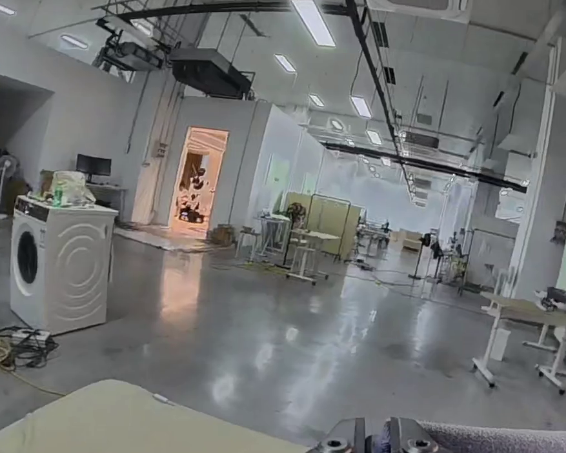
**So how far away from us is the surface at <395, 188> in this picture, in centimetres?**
729.6 cm.

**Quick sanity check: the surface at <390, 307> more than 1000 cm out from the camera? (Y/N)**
N

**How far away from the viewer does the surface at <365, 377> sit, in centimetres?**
257.1 cm from the camera.

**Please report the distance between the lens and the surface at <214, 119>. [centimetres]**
Maybe 780.3 cm.

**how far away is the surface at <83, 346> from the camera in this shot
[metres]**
2.170 m.

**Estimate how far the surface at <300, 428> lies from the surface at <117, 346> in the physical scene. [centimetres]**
I'd say 137.3 cm.

